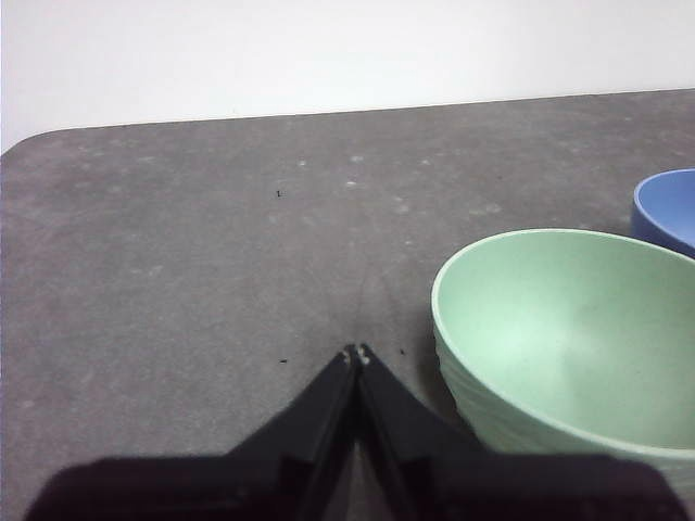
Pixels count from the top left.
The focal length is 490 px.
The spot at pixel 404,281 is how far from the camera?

The depth is 38.0 centimetres.

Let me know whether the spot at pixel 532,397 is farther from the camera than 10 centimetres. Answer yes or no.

yes

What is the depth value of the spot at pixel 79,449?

26.0 centimetres, roughly.

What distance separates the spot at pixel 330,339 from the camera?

Its depth is about 32.7 centimetres.

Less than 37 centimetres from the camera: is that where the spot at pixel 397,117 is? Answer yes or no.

no

